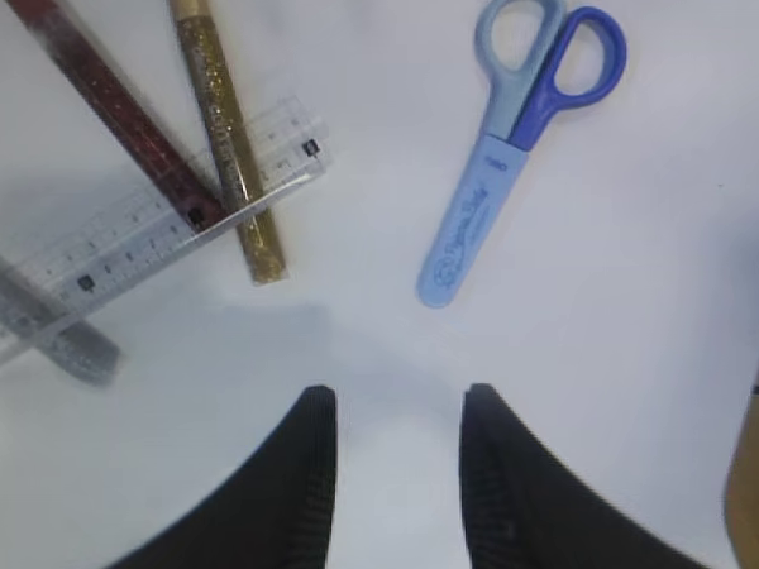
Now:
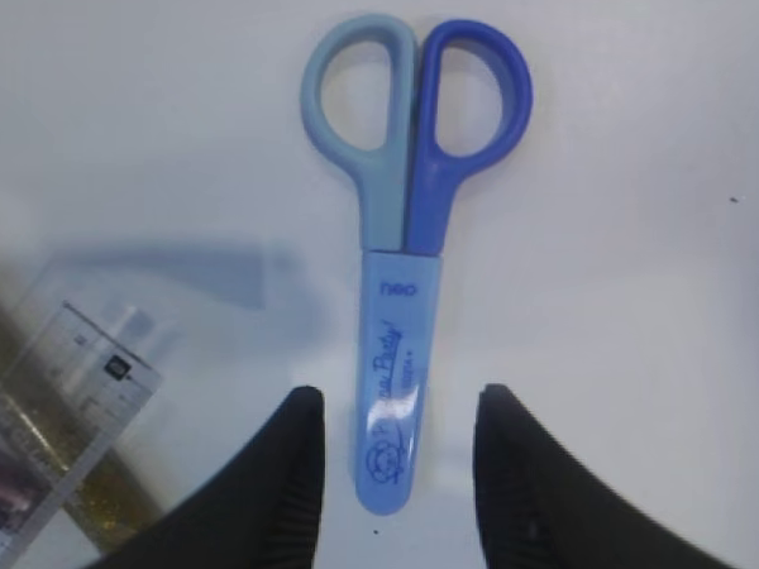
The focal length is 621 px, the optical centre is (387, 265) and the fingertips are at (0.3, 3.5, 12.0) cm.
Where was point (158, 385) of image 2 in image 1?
[330, 168]
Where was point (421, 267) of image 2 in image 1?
[515, 155]
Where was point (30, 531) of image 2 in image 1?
[213, 234]
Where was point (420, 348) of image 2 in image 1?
[495, 207]
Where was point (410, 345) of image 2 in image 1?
[490, 203]
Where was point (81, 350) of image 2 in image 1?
[292, 128]
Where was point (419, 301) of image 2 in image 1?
[505, 177]
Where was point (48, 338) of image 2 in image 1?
[275, 113]
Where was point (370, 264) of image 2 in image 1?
[483, 142]
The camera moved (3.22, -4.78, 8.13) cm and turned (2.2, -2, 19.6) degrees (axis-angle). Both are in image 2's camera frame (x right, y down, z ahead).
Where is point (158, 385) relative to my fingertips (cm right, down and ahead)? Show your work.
Same point in image 1: (330, 168)
Lens distortion: small
Corrected for the turn = (330, 168) rotated by (-2.2, 2, -19.6) degrees = (327, 213)
Shift in y = 213 - 385 = -172 px
Pixels from centre = 213 - 265 = -52 px
Depth = (focal length · move down - pixels from centre · move ahead) / shift = (621 · (-4.78) - (-52) · 8.13) / (-172) = (-2968.38 - (-422.76)) / (-172) = -2545.62 / (-172) = 14.8 cm
Right of the camera = (x - centre x) · depth / focal length = (158 - 387) · 14.8 / 621 = -5.5 cm
Down from the camera = (y - centre y) · depth / focal length = (385 - 265) · 14.8 / 621 = 2.9 cm
From the fingertips = (right, down, depth) - fingertips = (-5.5, 2.9, 14.8) - (0.3, 3.5, 12.0) = (-5.8, -0.6, 2.8) cm
Would the fingertips close on that exact spot? no
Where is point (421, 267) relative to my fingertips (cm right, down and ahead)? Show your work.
Same point in image 1: (515, 155)
Lens distortion: small
Corrected for the turn = (515, 155) rotated by (-2.2, 2, -19.6) degrees = (496, 138)
Shift in y = 138 - 267 = -129 px
Pixels from centre = 138 - 265 = -127 px
Depth = (focal length · move down - pixels from centre · move ahead) / shift = (621 · (-4.78) - (-127) · 8.13) / (-129) = (-2968.38 - (-1032.51)) / (-129) = -1935.87 / (-129) = 15.0 cm
Right of the camera = (x - centre x) · depth / focal length = (421 - 387) · 15.0 / 621 = 0.8 cm
Down from the camera = (y - centre y) · depth / focal length = (267 - 265) · 15.0 / 621 = 0.0 cm
From the fingertips = (right, down, depth) - fingertips = (0.8, 0.0, 15.0) - (0.3, 3.5, 12.0) = (0.5, -3.5, 3.0) cm
Would the fingertips close on that exact spot? no
